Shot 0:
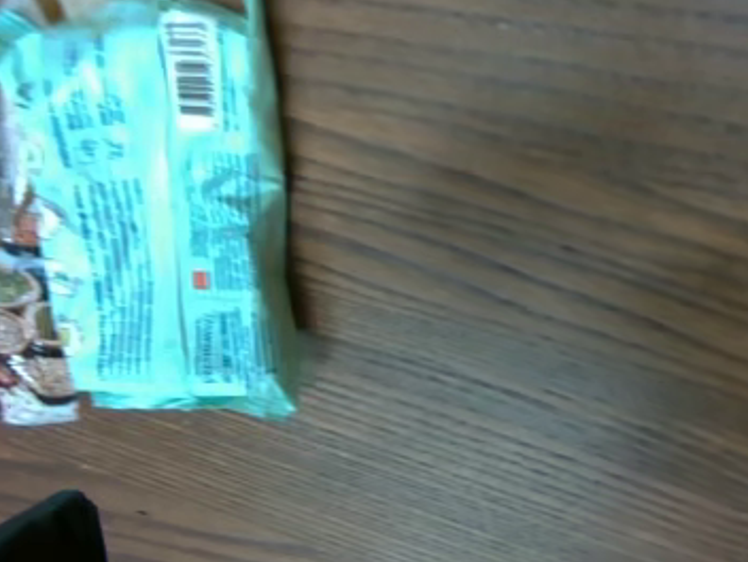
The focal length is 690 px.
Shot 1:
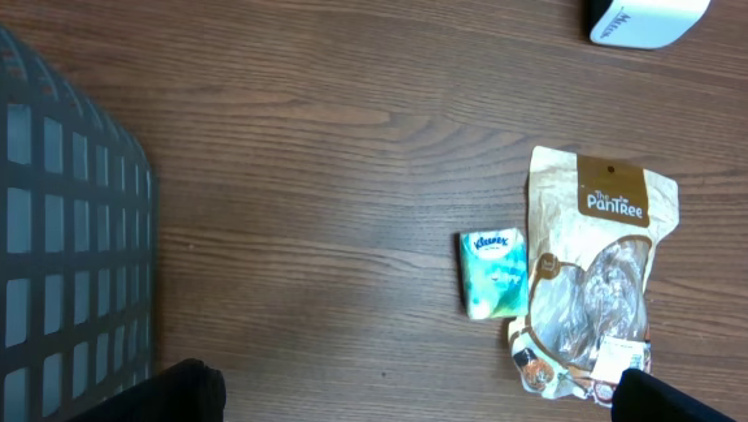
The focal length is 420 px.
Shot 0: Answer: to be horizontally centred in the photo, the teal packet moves right.
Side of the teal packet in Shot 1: right.
